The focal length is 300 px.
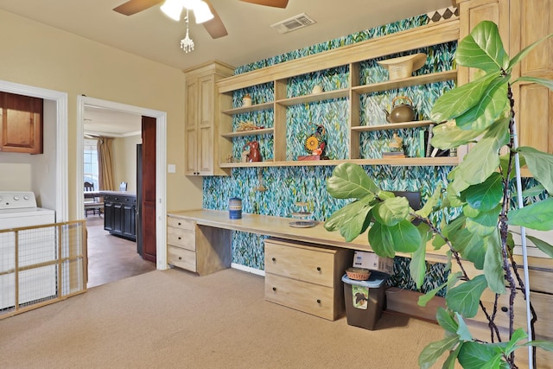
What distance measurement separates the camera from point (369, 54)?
2.71 m

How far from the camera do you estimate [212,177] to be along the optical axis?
14.4 feet

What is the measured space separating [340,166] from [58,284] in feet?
10.9

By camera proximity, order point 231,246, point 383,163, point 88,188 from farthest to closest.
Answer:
1. point 88,188
2. point 231,246
3. point 383,163

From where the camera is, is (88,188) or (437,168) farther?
(88,188)

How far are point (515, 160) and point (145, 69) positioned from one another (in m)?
3.95

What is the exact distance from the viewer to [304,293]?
2713 mm

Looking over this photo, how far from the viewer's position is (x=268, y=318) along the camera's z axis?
104 inches

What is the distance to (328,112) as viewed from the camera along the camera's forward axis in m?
3.24

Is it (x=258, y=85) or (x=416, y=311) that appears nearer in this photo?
(x=416, y=311)

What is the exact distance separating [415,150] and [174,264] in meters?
3.12

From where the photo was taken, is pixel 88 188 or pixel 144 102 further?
pixel 88 188

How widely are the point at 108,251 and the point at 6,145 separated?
2352 mm

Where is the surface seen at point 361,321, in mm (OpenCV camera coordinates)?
(693, 1119, 2469)

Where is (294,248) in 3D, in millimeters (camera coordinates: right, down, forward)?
(161, 583, 2764)

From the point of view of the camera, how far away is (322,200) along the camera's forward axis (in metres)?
3.29

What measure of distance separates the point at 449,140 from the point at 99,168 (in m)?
10.5

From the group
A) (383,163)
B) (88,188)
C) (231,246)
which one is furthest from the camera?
(88,188)

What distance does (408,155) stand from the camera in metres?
2.73

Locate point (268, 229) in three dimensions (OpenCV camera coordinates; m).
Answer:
(-0.08, 0.43, 2.92)

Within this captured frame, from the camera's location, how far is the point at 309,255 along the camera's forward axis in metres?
2.66

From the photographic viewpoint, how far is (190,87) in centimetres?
411

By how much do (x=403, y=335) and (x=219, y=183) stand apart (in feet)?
9.40
